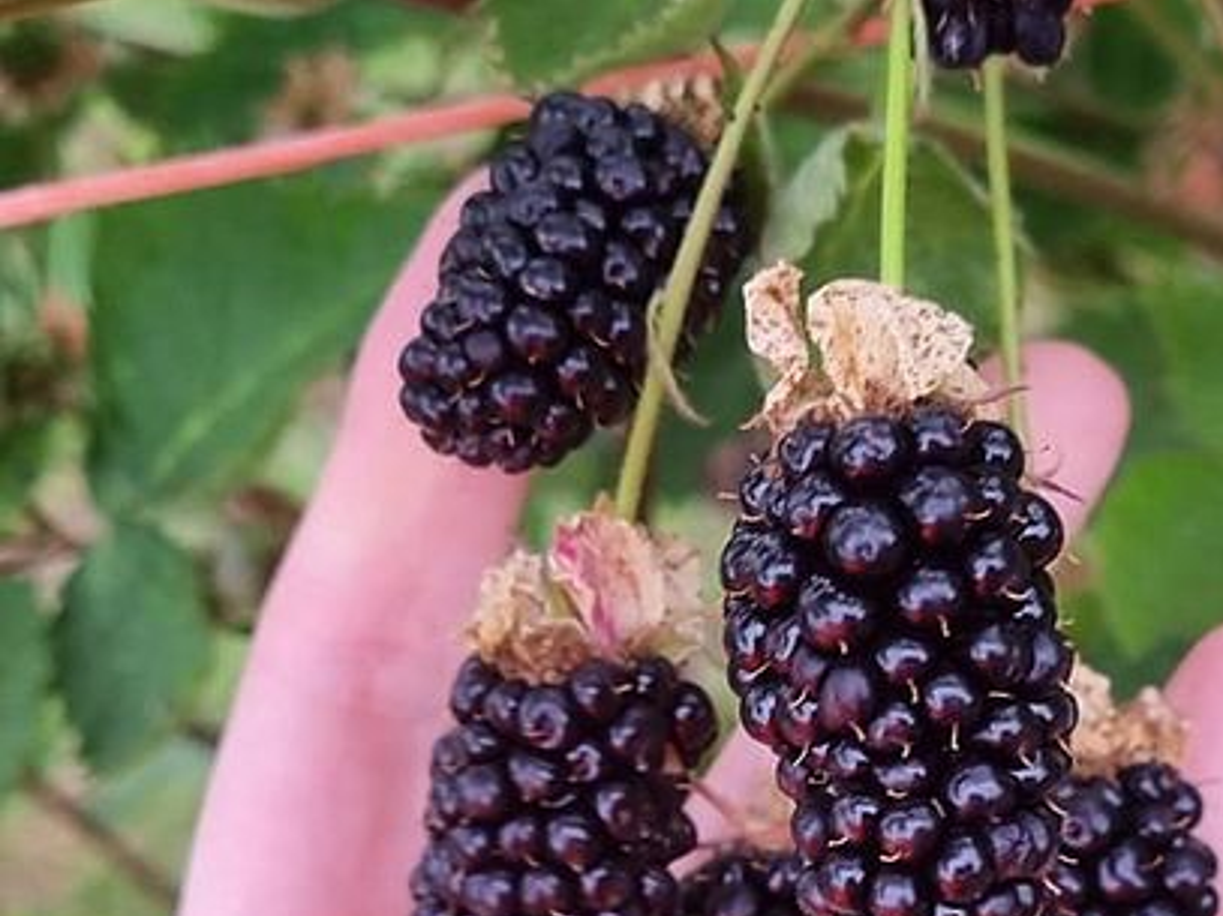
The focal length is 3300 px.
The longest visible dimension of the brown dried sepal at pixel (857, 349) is 0.7 in.
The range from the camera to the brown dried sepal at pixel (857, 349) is 9.5 in.
